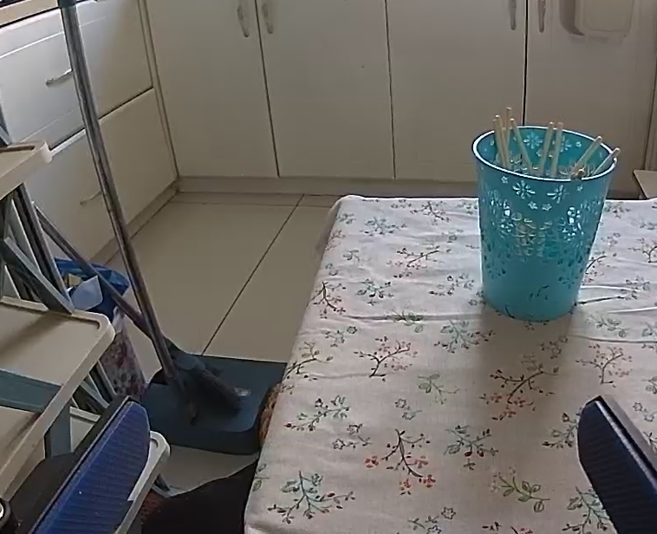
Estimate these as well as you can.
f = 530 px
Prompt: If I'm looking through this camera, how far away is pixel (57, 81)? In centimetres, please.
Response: 116.3 centimetres

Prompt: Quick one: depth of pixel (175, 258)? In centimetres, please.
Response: 149.4 centimetres

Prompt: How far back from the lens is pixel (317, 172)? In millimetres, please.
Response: 1639 millimetres

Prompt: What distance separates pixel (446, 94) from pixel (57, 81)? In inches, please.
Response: 40.7 inches

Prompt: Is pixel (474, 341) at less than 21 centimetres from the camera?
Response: no

